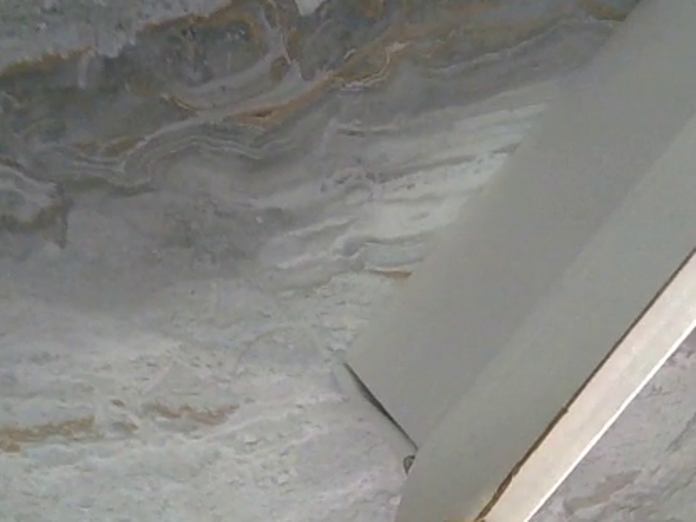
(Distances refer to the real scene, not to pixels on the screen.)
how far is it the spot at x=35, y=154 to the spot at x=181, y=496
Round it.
Close to 0.14m.
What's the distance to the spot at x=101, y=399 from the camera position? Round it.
Looks like 0.24m.
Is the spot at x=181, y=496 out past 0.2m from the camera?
Yep.
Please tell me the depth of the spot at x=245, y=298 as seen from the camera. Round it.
Roughly 0.25m.
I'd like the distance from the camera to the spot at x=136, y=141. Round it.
The camera is 0.24m from the spot at x=136, y=141.
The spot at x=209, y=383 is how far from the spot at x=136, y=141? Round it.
0.10m or so.
